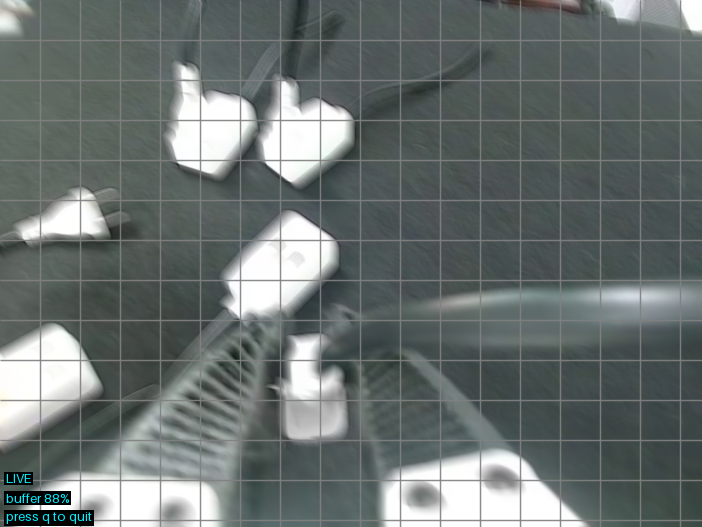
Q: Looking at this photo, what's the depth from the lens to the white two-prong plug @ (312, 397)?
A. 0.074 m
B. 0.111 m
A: B.
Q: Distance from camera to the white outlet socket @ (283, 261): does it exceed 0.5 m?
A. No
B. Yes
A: A.
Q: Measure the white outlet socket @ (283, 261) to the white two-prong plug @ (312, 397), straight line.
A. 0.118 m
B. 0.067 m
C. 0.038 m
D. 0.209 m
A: A.
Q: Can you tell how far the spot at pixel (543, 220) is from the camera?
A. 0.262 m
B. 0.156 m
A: A.
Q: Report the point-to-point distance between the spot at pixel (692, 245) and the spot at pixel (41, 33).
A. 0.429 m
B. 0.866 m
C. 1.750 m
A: A.
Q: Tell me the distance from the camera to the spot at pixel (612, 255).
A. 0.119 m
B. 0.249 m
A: B.
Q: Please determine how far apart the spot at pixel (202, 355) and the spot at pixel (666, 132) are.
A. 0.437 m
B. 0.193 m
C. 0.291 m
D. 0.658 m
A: C.
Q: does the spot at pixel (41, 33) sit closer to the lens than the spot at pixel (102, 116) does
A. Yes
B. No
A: B.
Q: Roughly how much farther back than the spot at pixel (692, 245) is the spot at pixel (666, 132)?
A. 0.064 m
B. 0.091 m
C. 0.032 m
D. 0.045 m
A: D.
